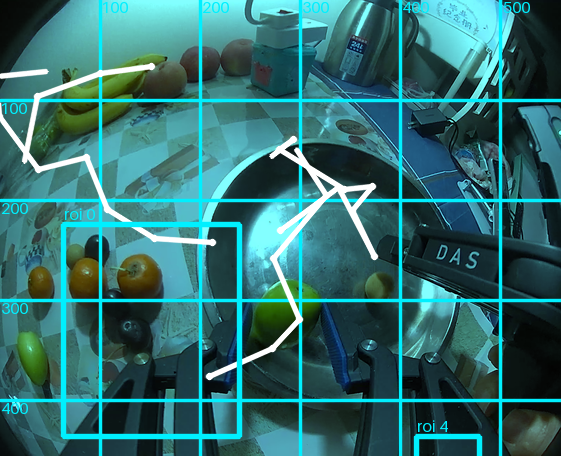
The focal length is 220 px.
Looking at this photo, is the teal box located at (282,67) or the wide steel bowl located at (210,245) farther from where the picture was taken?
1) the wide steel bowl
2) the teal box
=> 2
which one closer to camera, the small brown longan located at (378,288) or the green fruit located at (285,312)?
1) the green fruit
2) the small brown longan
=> 1
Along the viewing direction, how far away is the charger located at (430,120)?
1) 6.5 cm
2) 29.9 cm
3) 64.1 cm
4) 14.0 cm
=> 2
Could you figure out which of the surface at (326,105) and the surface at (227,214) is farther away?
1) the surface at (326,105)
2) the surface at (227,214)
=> 1
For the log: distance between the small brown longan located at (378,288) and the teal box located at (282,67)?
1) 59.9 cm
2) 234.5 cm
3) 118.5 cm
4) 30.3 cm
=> 4
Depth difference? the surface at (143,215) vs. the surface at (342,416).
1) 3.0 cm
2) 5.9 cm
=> 2
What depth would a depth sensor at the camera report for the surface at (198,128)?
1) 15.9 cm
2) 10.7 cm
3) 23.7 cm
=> 3
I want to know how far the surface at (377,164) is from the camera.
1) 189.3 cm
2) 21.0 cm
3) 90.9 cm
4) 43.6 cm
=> 2
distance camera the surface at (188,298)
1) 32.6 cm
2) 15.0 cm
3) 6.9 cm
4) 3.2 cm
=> 2
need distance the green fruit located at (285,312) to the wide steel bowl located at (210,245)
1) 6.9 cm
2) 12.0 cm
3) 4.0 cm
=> 1
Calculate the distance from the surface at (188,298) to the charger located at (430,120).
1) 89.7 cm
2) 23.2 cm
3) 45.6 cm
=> 3
